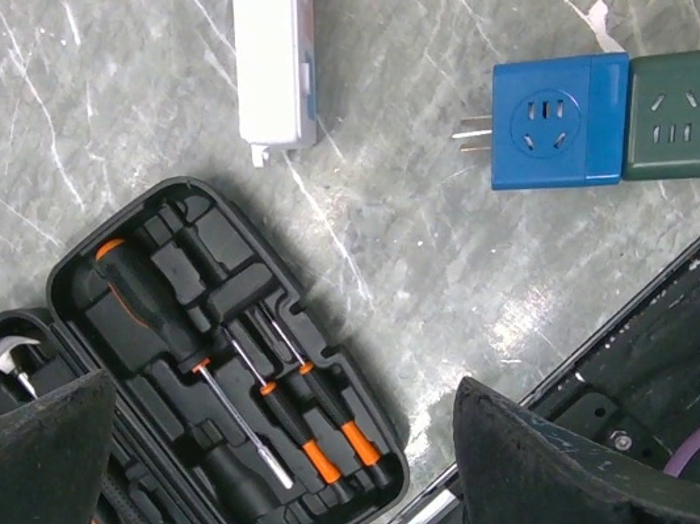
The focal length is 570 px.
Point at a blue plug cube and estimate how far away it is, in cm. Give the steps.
Location: (557, 121)
Endpoints: (491, 123), (625, 120)
Size in the image = sqrt((625 - 491)**2 + (123 - 120)**2) = 134 px
Actual size ~ 5.9 cm
Distance from the camera = focal length * actual size / size in the image = 570 * 5.9 / 134 = 25.1 cm
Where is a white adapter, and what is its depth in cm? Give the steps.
Location: (275, 62)
Endpoints: (237, 83), (314, 81)
Size in the image = sqrt((314 - 237)**2 + (83 - 81)**2) = 77 px
Actual size ~ 3.8 cm
Distance from the camera = focal length * actual size / size in the image = 570 * 3.8 / 77 = 28.1 cm
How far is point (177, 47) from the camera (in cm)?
34.9
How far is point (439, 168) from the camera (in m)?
0.340
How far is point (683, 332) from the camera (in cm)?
33.7
